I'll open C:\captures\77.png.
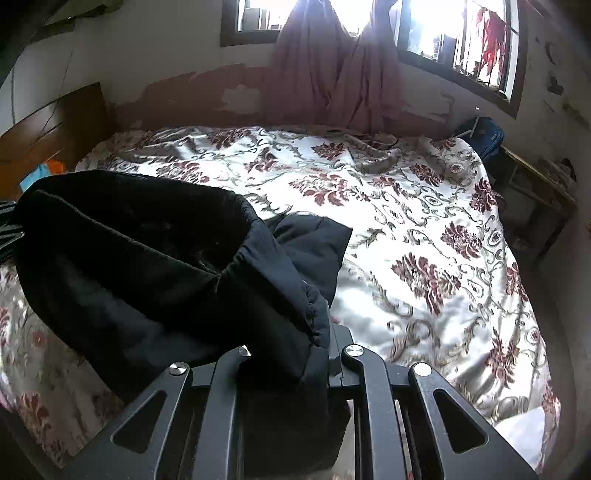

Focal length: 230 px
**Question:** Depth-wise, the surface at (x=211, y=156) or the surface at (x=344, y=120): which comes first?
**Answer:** Between the surface at (x=211, y=156) and the surface at (x=344, y=120), the lens is nearest to the surface at (x=211, y=156).

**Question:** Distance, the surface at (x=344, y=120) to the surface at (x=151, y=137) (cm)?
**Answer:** A straight line from the surface at (x=344, y=120) to the surface at (x=151, y=137) would be 97.0 cm long.

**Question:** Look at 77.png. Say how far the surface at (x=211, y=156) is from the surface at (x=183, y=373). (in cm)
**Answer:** From the surface at (x=211, y=156) to the surface at (x=183, y=373) it is 86.7 cm.

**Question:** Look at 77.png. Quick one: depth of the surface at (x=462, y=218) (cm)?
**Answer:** The camera is separated from the surface at (x=462, y=218) by 66.2 cm.

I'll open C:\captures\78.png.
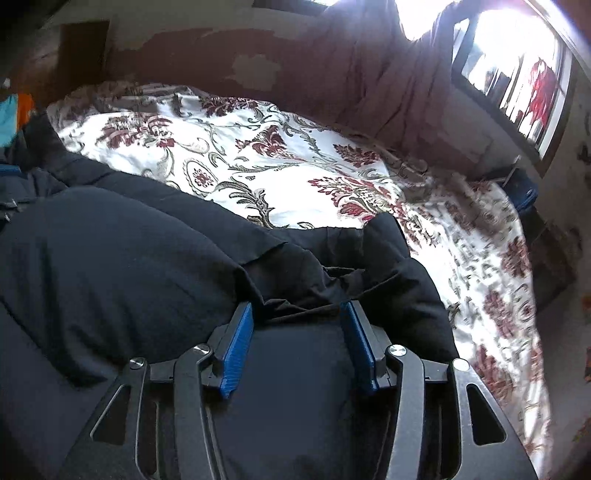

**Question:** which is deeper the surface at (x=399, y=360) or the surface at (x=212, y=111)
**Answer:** Of the surface at (x=399, y=360) and the surface at (x=212, y=111), the more distant from the viewpoint is the surface at (x=212, y=111).

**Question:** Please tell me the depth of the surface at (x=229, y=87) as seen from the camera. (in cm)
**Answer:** From the viewpoint of this photo, the surface at (x=229, y=87) is 75.9 cm away.

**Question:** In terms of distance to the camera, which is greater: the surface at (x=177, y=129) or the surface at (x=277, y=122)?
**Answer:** Of the surface at (x=177, y=129) and the surface at (x=277, y=122), the one farther from the camera is the surface at (x=277, y=122).

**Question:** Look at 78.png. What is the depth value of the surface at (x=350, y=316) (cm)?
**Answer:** By my estimate, the surface at (x=350, y=316) is 10.8 cm from the camera.

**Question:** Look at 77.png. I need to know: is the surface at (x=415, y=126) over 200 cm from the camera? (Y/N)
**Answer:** N.

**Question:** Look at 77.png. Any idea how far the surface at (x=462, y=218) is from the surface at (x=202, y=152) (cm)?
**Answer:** The real-world distance between the surface at (x=462, y=218) and the surface at (x=202, y=152) is approximately 101.7 cm.

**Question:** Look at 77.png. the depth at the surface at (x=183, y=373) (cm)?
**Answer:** Measured from the camera, the surface at (x=183, y=373) is 6.6 cm away.

